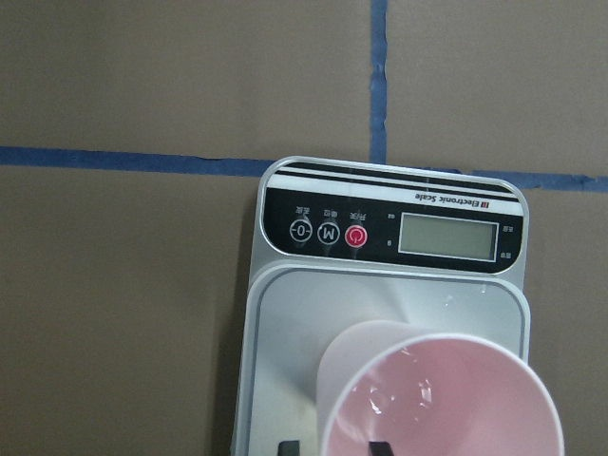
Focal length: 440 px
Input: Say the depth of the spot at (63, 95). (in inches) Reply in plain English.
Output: The camera is separated from the spot at (63, 95) by 9.3 inches.
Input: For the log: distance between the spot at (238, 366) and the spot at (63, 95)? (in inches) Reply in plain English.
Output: The real-world distance between the spot at (238, 366) and the spot at (63, 95) is approximately 6.9 inches.
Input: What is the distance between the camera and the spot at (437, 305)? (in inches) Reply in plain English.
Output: Seen from the camera, the spot at (437, 305) lies at a depth of 8.8 inches.
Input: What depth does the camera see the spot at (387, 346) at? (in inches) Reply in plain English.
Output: The range from the camera to the spot at (387, 346) is 5.6 inches.
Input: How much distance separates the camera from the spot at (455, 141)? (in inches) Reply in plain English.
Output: The camera sees the spot at (455, 141) at a depth of 10.1 inches.
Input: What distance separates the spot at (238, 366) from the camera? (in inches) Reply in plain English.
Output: The distance between the camera and the spot at (238, 366) comes out to 9.6 inches.
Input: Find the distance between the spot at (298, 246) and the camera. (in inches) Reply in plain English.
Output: The range from the camera to the spot at (298, 246) is 9.0 inches.
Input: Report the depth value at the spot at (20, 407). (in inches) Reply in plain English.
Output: The z-distance from the camera to the spot at (20, 407) is 9.1 inches.
